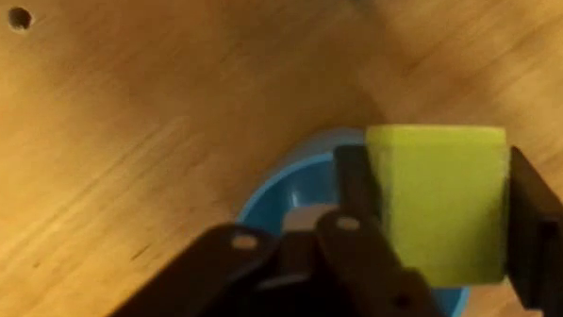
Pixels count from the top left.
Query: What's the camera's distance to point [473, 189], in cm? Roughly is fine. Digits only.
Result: 15
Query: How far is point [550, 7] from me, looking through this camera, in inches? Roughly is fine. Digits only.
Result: 11
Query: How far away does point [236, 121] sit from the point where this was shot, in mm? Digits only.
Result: 287
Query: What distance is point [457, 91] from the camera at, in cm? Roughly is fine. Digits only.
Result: 28
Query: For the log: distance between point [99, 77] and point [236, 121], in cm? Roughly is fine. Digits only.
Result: 6
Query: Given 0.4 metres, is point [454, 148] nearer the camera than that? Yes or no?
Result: yes
